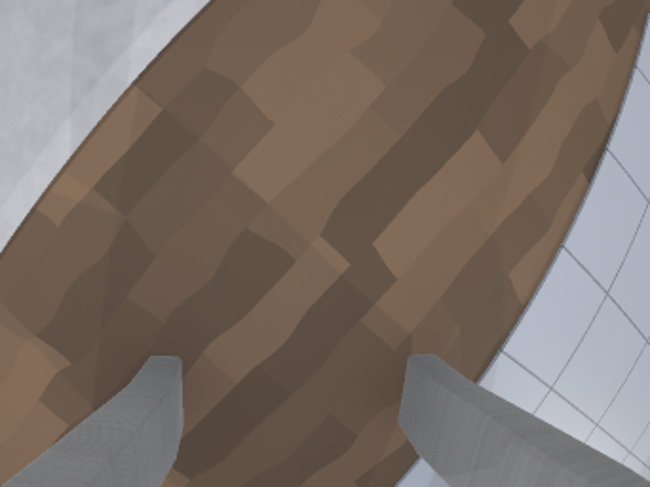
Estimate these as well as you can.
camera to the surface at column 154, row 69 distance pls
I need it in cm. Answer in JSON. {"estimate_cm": 10.0}
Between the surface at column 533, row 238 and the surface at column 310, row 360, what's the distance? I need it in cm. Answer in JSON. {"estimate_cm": 7.5}
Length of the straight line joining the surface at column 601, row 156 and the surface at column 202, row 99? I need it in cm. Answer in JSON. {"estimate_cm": 12.5}
